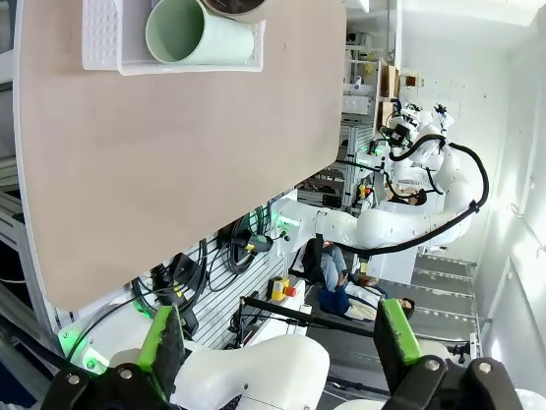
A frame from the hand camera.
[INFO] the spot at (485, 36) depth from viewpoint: 4.11 m
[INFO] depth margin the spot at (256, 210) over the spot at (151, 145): 0.65 m
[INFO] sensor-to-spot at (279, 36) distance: 0.71 m
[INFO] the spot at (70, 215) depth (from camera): 0.34 m
